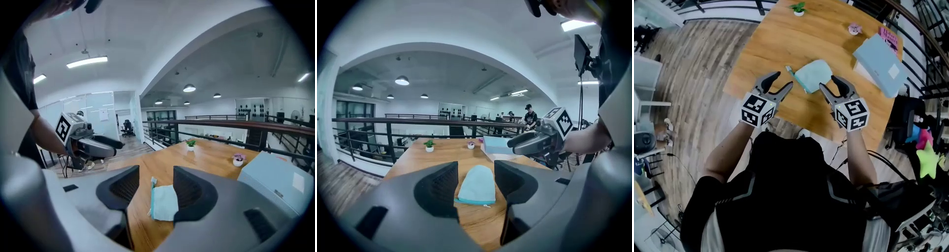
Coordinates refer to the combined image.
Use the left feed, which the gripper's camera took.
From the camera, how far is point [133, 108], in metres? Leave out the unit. 3.4
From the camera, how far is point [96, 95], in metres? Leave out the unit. 2.2
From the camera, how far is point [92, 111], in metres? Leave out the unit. 2.1
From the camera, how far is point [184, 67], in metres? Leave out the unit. 2.7
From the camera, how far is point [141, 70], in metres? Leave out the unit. 2.5
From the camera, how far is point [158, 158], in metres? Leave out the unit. 0.5
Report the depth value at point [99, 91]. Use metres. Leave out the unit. 2.2
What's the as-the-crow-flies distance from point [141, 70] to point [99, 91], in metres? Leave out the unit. 1.8
